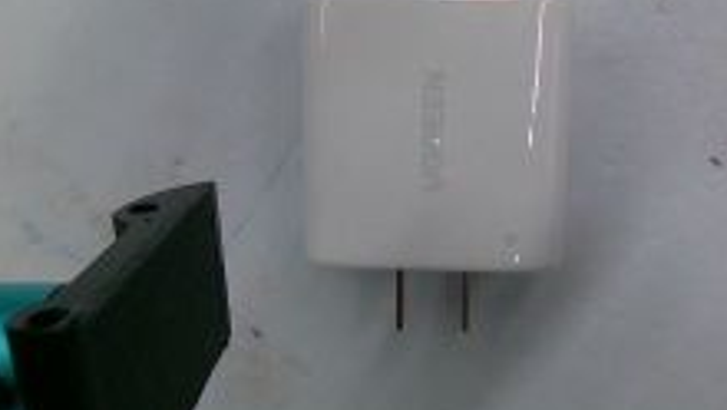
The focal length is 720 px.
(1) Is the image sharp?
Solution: No, it looks soft and slightly blurry, with muted lighting.
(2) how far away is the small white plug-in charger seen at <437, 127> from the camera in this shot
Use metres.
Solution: 0.124 m
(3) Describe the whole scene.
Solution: A white charger lies on a light, scuffed surface with its two prongs pointing toward the bottom of the picture. A black gripper part with a bit of teal beside it comes in from the lower left. Small dark specks and faint bluish marks are scattered on the surface.
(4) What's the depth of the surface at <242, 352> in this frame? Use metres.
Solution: 0.163 m
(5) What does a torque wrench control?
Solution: How tightly a fastener is turned
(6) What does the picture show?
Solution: A white plug-in charger with two metal prongs lies on a pale, marked surface near a dark gripper part.
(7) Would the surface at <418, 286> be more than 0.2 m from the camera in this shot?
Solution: No
